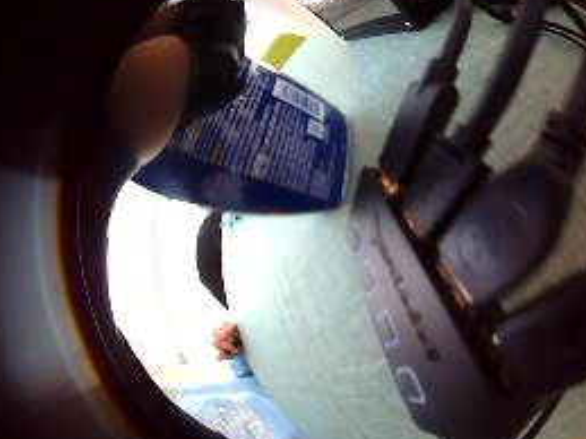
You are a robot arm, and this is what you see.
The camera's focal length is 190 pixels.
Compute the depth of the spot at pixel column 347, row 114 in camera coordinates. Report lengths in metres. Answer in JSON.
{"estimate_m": 0.132}

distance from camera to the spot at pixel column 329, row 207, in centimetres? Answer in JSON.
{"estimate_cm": 11.6}

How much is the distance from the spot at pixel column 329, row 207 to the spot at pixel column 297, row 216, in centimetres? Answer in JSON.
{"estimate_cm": 6.0}

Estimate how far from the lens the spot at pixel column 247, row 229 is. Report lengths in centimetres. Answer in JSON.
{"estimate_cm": 31.3}

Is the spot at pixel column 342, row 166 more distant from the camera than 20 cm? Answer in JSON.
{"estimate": false}

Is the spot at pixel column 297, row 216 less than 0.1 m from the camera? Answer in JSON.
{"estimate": false}

